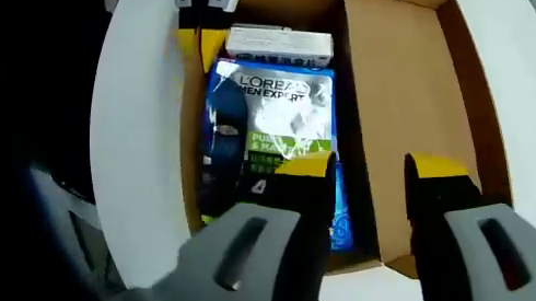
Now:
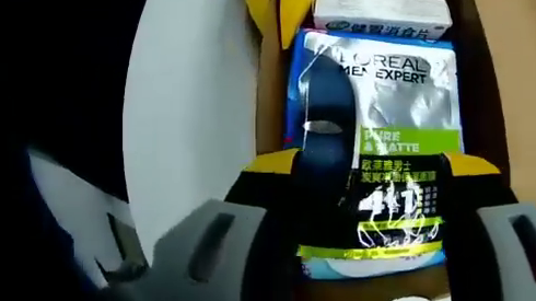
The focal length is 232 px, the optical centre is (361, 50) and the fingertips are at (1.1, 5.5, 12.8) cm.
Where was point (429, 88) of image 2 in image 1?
[306, 105]
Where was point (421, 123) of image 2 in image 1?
[297, 131]
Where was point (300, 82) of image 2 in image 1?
[212, 97]
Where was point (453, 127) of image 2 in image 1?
[326, 136]
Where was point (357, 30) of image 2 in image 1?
[259, 59]
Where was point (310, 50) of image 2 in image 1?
[219, 75]
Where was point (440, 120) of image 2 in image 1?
[314, 130]
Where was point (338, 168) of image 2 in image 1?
[234, 159]
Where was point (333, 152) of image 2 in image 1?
[231, 148]
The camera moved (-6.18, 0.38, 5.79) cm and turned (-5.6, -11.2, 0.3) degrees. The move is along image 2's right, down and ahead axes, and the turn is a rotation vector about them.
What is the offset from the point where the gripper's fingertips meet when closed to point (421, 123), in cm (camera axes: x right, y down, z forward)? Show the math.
Match in image 1: (297, 131)
Lens distortion: too large to triangulate
Depth by eye ≈ 15.6 cm
Right of the camera ≈ 4.3 cm
Down from the camera ≈ 5.2 cm
Offset = (right, down, depth) - fingertips = (4.3, 5.2, 15.6) - (1.1, 5.5, 12.8) = (3.2, -0.3, 2.8) cm
Between the fingers? no
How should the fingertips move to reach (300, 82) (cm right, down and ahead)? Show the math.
Match in image 1: (212, 97)
Lens distortion: too large to triangulate
Depth by eye ≈ 15.8 cm
Right of the camera = (x - centre x) * depth / focal length = (300 - 361) * 15.8 / 232 = -4.2 cm
Down from the camera = (y - centre y) * depth / focal length = (82 - 50) * 15.8 / 232 = 2.2 cm
Offset = (right, down, depth) - fingertips = (-4.2, 2.2, 15.8) - (1.1, 5.5, 12.8) = (-5.3, -3.3, 3.0) cm
Between the fingers? no
